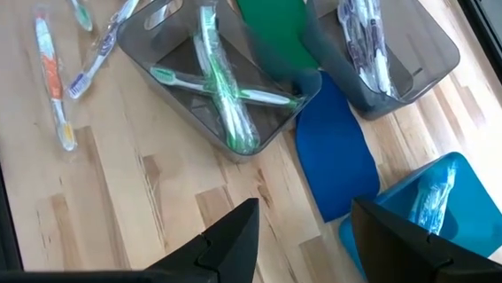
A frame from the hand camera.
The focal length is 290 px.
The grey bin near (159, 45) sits 331 millimetres from the gripper's fingertips.
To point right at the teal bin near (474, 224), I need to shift 251 millimetres right and 167 millimetres down.
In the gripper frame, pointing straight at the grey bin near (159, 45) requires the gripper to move up.
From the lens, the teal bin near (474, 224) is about 388 millimetres away.
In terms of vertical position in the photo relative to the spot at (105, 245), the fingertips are further up.
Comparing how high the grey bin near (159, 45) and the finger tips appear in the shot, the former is higher.
